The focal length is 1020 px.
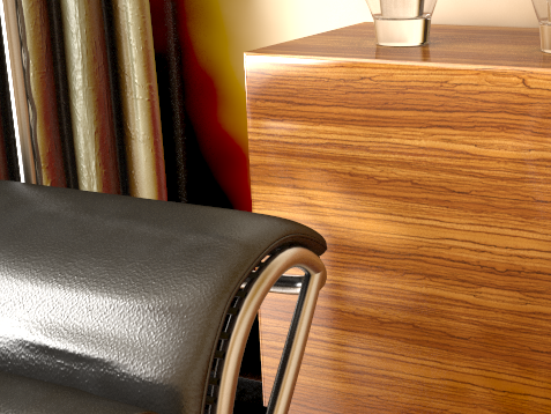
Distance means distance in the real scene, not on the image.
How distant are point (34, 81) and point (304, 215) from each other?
612 mm

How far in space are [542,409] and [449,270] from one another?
243 millimetres

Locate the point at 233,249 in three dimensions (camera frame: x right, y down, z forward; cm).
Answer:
(-4, 4, 102)

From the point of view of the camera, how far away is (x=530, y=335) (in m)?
1.43

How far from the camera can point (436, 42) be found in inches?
62.6

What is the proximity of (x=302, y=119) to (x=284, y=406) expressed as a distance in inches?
22.3

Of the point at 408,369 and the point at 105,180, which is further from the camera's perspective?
the point at 105,180

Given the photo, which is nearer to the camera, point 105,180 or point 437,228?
point 437,228

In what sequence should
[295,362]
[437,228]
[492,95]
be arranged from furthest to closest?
[437,228]
[492,95]
[295,362]

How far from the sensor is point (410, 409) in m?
1.57

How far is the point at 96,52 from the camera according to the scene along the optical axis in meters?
1.89

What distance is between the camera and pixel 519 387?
1459mm

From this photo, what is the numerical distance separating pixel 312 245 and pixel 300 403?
622mm

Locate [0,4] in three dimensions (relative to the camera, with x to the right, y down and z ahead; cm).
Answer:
(-36, -27, 141)

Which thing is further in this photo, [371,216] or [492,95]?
[371,216]

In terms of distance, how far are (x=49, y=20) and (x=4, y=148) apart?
9.8 inches

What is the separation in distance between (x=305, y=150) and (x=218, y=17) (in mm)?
640

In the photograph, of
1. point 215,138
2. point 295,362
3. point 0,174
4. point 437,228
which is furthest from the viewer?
point 215,138

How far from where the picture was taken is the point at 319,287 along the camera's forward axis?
43.8 inches

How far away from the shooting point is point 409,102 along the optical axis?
1429mm

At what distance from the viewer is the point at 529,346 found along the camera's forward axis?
1433mm

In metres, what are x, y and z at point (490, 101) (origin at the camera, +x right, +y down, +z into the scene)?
(0.29, -0.14, 1.36)

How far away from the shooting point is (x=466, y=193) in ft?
4.66
